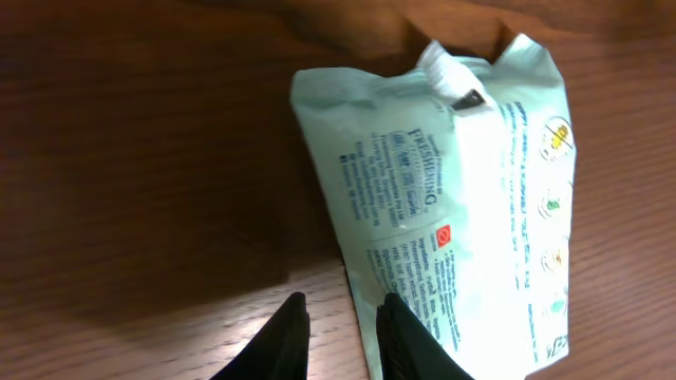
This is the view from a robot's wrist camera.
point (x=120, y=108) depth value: 8.8 cm
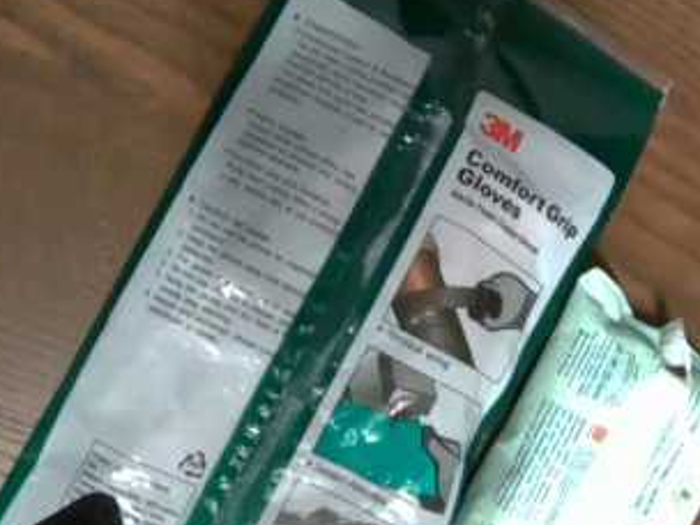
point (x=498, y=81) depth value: 25.6 cm
